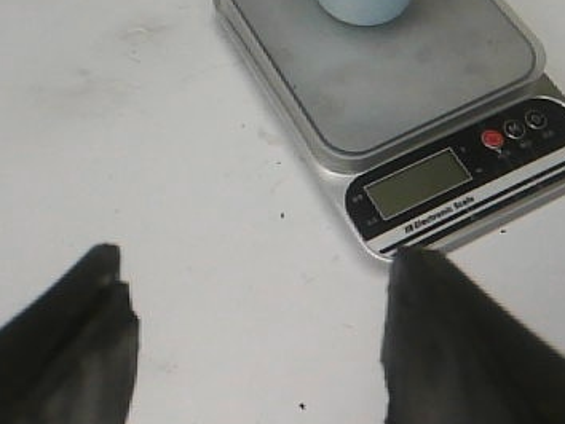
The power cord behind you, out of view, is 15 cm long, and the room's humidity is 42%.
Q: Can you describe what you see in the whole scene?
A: I see a white, slightly marked surface with a silver electronic scale toward the upper right, and part of a light blue object resting on it. The scale has a blank display and a row of round buttons, one of them red. My two dark gripper fingers show at the bottom left and bottom right.
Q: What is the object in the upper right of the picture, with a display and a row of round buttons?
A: An electronic scale
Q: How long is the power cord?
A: The power cord is 15 cm long.
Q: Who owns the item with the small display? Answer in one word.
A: Unknown
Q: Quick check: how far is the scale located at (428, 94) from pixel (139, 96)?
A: Just about 6.4 in.
